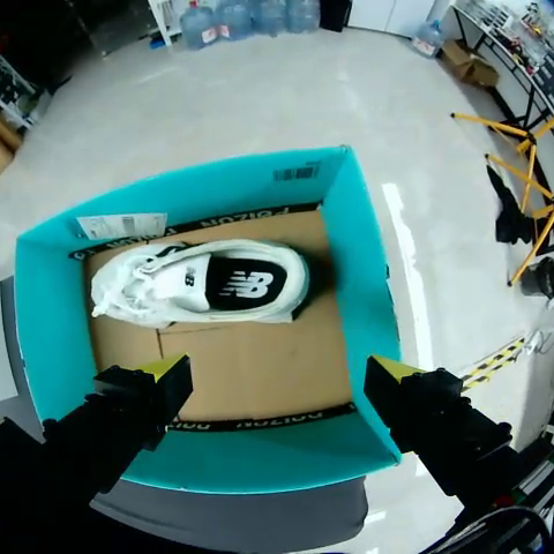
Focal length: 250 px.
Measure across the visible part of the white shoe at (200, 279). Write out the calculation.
Physical size ≈ 7.4 cm
Edges: (199, 245), (202, 322)
Size in the image = sqrt((202 - 199)^2 + (322 - 245)^2) = 77 px
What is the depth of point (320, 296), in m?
0.311
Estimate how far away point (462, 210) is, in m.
1.151
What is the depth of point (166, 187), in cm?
19.2
